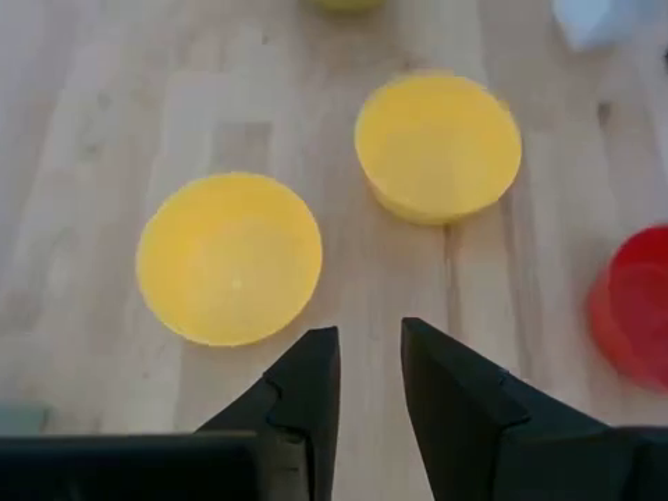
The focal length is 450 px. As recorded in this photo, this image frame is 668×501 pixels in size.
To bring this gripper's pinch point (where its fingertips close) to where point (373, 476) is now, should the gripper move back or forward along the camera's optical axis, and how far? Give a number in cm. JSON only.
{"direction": "forward", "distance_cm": 17.6}

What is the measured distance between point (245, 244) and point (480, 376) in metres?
0.276

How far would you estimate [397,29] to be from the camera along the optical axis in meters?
0.423

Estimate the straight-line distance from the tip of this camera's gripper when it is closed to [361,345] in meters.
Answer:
0.211

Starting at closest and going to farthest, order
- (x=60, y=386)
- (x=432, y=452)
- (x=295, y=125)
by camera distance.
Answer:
(x=432, y=452)
(x=60, y=386)
(x=295, y=125)

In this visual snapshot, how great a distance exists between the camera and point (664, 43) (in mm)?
427

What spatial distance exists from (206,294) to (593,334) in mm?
275

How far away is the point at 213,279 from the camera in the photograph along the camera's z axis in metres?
0.325

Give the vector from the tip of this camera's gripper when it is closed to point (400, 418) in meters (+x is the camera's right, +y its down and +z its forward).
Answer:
(0.036, 0.091, 0.190)

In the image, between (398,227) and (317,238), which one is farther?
(398,227)

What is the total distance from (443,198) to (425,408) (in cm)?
28.2

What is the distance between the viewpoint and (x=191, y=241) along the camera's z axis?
1.065ft

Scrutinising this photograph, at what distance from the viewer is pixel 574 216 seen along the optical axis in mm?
358

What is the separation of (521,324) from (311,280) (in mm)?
155

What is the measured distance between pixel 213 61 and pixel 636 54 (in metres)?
0.389

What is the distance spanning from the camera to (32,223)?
34.0cm

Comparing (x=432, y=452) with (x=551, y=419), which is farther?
(x=432, y=452)

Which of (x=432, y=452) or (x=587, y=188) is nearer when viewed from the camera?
(x=432, y=452)

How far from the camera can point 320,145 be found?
1.226 feet

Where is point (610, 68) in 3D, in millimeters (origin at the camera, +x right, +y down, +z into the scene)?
(251, -165, 414)

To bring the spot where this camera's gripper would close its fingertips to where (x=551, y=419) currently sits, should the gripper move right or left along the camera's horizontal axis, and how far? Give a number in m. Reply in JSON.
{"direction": "right", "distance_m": 0.021}

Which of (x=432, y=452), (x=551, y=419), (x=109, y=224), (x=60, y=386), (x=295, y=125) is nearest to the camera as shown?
(x=551, y=419)

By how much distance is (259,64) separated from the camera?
402 millimetres

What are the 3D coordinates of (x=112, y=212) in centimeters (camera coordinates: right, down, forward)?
(-17.3, -3.0, 34.5)

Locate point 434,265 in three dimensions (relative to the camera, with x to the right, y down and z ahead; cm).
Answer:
(7.5, 1.1, 33.9)

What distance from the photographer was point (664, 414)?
306 mm

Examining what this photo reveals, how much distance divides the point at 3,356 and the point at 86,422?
78 millimetres
